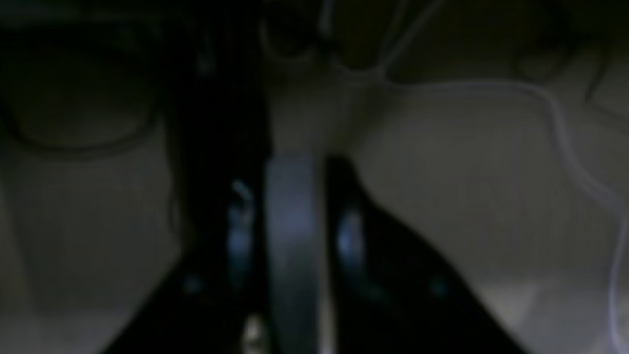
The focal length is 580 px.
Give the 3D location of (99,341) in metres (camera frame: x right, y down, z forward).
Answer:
(-0.322, 0.248, 0.841)

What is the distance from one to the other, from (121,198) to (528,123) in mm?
551

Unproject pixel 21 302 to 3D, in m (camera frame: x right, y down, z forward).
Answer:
(-0.427, 0.183, 0.825)

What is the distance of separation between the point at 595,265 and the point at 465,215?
21.0 centimetres

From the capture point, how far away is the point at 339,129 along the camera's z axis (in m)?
0.77

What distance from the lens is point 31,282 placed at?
81.8cm

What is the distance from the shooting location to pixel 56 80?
750 millimetres

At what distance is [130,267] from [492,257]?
1.694 ft

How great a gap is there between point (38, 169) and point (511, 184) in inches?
25.11

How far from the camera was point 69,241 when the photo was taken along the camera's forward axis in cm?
80.3

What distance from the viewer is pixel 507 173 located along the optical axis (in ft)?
2.57

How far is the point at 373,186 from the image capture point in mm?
786

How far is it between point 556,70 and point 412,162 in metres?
0.21

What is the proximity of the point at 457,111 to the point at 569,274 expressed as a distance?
11.75 inches

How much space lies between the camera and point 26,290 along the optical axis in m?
0.82

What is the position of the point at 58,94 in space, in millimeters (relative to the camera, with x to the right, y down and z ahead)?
(-327, -104, 755)

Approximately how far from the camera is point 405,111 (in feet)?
2.49

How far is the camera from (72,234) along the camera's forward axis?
0.80m
